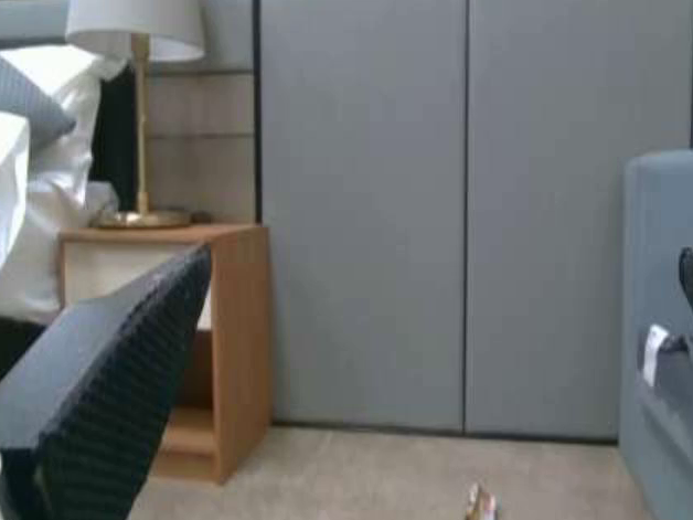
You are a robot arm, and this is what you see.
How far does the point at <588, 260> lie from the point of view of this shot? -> Estimated at 1326 mm.
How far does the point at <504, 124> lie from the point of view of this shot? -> Estimated at 1336 mm.
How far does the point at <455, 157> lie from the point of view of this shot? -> Estimated at 1386 mm.
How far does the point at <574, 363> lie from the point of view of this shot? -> Estimated at 1376 mm.
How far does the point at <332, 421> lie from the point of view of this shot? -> Estimated at 1572 mm.
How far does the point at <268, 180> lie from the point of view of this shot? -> Estimated at 1523 mm.
